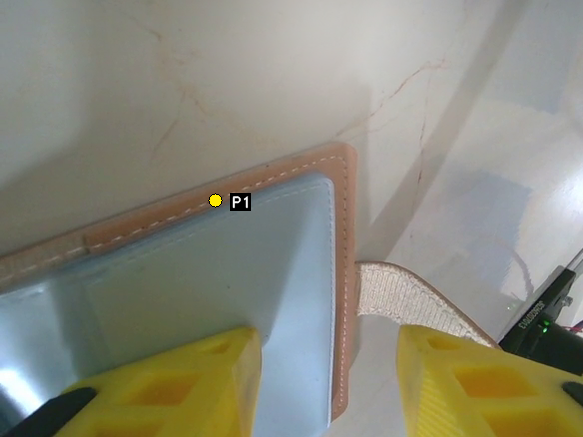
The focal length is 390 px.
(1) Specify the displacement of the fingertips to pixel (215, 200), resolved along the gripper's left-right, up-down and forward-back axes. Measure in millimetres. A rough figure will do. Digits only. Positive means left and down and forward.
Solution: (+21, -40, -3)
